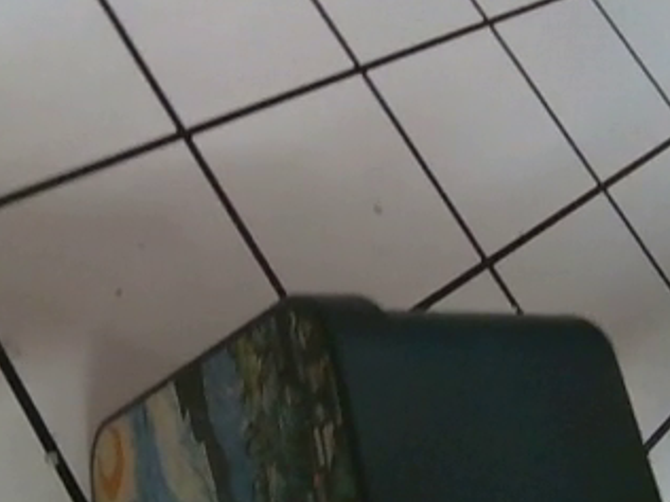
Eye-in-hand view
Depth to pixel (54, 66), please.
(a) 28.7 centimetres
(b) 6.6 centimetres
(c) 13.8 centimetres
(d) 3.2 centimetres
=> a
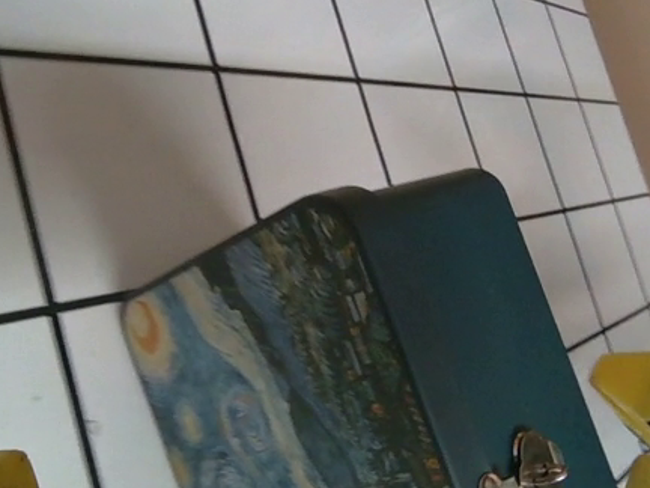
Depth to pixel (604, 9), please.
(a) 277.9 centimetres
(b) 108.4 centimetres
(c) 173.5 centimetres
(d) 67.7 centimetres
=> d
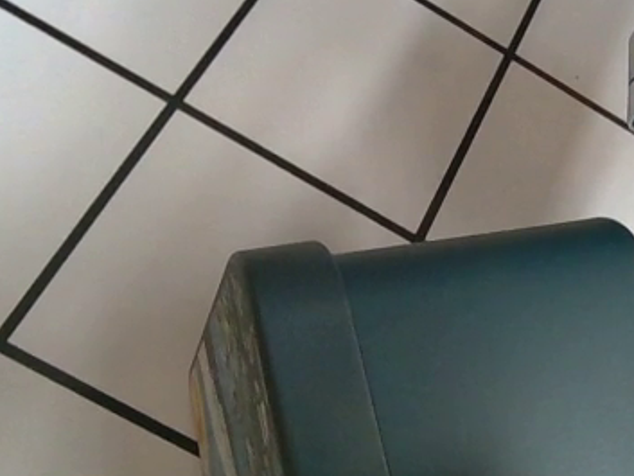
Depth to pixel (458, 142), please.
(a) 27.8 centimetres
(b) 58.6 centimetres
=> a
